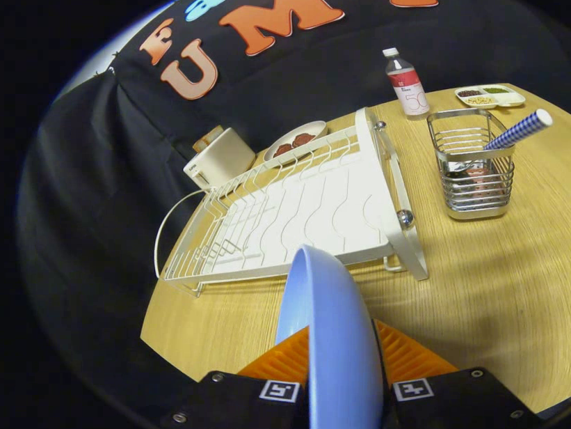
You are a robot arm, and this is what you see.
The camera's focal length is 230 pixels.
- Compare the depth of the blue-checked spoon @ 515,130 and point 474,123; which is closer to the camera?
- the blue-checked spoon @ 515,130
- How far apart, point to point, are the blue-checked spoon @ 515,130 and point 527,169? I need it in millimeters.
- 172 mm
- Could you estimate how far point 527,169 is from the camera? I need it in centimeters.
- 15.9 cm
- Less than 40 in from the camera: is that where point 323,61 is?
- yes
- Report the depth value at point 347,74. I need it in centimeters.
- 55.1 cm
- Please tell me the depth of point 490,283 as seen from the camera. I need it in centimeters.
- 13.1 cm
